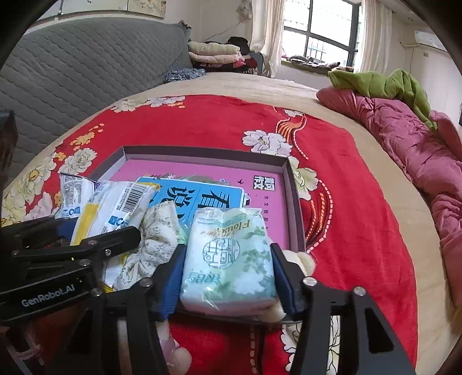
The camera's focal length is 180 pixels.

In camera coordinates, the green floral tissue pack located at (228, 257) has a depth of 10 centimetres.
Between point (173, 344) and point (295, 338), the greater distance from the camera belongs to point (295, 338).
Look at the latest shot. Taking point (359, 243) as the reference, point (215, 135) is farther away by 16 centimetres.
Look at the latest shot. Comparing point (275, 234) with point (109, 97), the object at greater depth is point (109, 97).
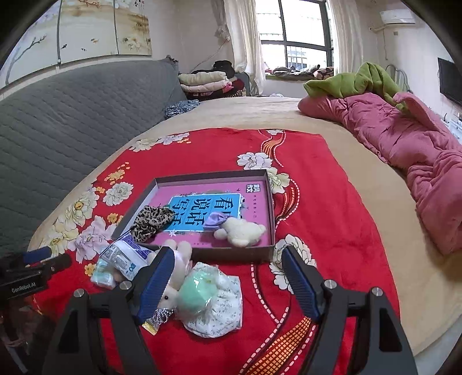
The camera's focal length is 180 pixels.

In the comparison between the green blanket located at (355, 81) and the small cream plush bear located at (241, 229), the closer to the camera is the small cream plush bear.
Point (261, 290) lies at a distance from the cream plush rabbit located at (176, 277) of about 11 centimetres.
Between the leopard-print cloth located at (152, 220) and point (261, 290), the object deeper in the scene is the leopard-print cloth located at (152, 220).
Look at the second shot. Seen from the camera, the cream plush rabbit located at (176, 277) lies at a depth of 20 centimetres.
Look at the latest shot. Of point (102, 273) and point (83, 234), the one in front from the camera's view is point (102, 273).
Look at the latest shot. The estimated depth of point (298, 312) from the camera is 18 centimetres.
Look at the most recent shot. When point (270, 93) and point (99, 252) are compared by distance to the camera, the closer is point (99, 252).
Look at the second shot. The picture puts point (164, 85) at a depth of 124 centimetres.
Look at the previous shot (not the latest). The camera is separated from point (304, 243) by 15 centimetres.
